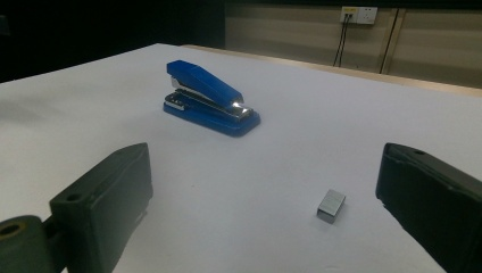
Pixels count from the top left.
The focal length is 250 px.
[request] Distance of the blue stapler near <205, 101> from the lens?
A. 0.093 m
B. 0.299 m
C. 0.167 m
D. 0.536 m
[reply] B
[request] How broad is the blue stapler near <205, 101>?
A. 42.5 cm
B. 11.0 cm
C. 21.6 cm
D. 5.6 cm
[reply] D
